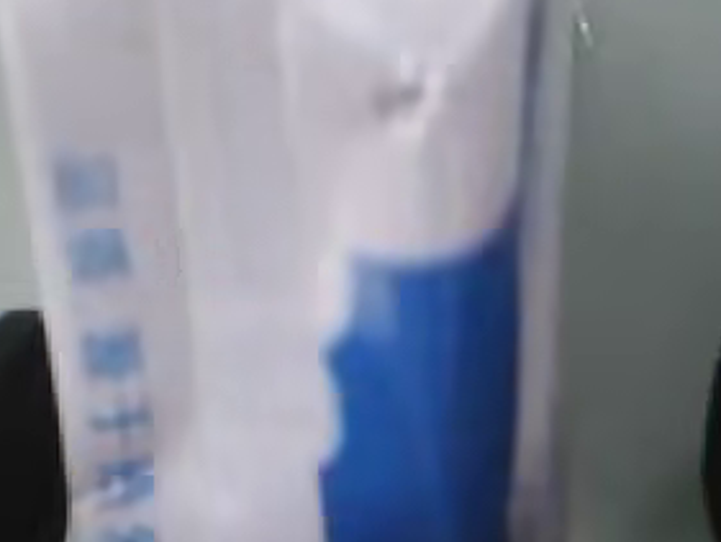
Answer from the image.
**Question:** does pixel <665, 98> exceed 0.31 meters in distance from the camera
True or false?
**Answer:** false

